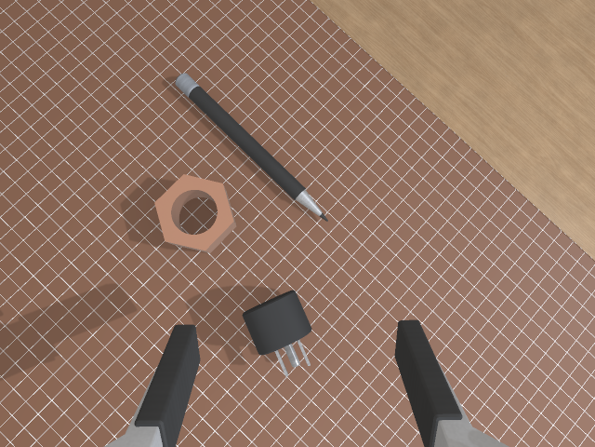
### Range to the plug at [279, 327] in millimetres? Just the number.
207

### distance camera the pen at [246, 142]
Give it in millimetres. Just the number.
245

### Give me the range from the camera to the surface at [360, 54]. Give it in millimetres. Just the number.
268

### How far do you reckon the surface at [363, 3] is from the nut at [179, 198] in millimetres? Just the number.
1068

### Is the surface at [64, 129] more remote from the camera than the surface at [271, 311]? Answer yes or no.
yes

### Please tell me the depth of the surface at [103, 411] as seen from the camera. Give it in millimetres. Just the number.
228

